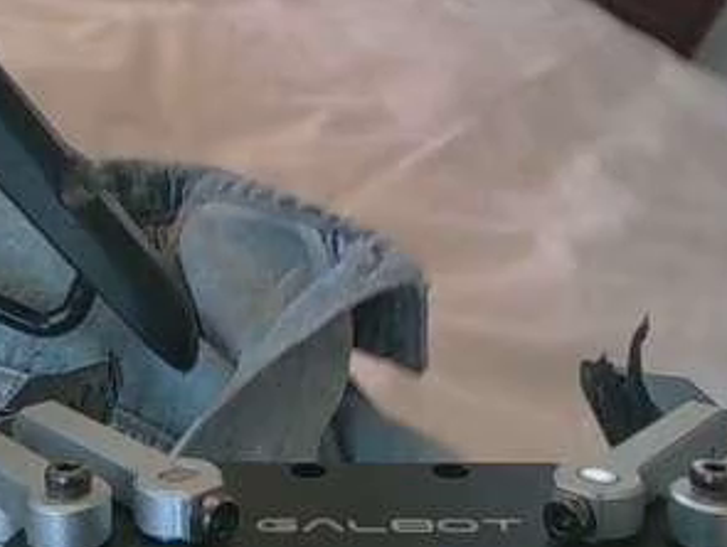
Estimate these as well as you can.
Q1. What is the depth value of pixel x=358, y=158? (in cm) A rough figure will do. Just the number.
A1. 60

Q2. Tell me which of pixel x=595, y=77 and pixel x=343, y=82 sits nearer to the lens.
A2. pixel x=343, y=82

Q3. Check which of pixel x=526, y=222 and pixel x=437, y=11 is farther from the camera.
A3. pixel x=437, y=11

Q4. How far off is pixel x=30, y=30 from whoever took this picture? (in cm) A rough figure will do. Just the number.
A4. 54

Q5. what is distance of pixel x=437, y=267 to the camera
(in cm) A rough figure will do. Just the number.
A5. 54

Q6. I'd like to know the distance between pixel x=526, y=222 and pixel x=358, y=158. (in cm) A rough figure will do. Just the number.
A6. 12

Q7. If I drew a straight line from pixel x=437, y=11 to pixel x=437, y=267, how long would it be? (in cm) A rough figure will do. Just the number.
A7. 53

